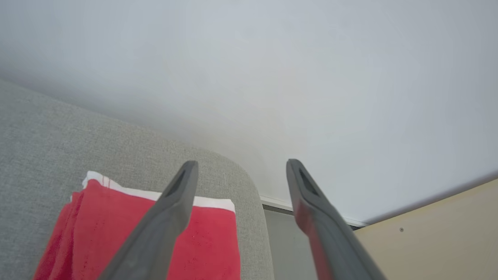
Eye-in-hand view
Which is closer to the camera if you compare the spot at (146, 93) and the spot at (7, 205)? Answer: spot at (7, 205)
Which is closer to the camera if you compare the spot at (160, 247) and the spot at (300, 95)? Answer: spot at (160, 247)
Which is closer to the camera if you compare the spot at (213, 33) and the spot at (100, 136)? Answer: spot at (100, 136)
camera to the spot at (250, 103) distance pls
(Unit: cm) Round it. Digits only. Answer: 37
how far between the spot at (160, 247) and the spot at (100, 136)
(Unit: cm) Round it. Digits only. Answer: 20
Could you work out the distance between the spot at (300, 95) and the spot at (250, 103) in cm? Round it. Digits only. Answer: 8
